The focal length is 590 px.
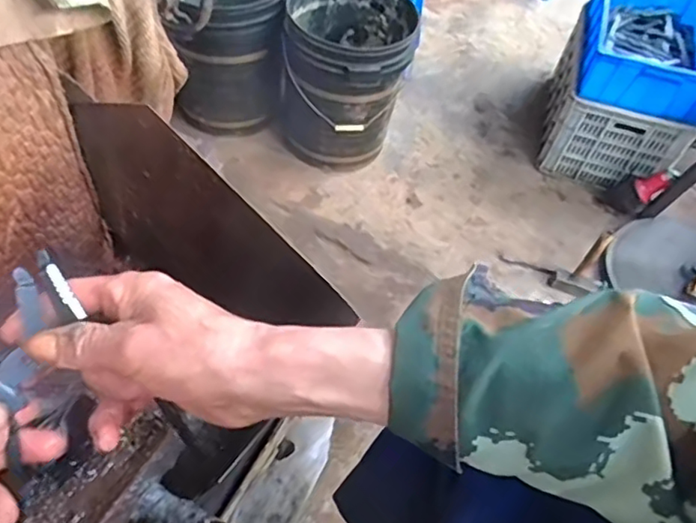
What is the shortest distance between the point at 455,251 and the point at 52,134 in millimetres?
1345

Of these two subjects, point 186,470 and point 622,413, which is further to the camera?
point 186,470

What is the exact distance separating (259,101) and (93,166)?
4.512 ft

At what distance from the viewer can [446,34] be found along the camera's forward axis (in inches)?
99.60

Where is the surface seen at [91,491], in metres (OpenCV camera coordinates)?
(-0.166, 0.148, 0.365)

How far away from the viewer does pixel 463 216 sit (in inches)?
72.06

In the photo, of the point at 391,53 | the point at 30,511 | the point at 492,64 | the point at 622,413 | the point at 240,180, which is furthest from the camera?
the point at 492,64

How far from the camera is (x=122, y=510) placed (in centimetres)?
35.8

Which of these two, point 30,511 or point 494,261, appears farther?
point 494,261

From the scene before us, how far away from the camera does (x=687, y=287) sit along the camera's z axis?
1.660 m

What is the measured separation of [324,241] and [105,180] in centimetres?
112.8

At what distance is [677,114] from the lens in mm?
1702

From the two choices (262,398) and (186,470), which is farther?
(186,470)

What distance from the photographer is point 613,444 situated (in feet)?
0.934

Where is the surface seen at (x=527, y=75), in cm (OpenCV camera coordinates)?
(66.2, -68.7, 228.2)

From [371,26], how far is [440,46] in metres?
0.641

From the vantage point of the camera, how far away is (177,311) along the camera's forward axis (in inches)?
11.67

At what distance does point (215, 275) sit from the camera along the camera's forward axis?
54.0 cm

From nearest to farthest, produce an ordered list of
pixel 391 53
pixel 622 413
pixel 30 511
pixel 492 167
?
pixel 622 413, pixel 30 511, pixel 391 53, pixel 492 167

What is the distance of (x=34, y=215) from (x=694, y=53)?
2.078 m

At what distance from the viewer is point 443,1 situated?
2697 millimetres

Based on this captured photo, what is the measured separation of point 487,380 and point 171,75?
22.00 inches

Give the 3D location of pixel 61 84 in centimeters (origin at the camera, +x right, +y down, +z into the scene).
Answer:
(-23.6, -14.6, 47.8)
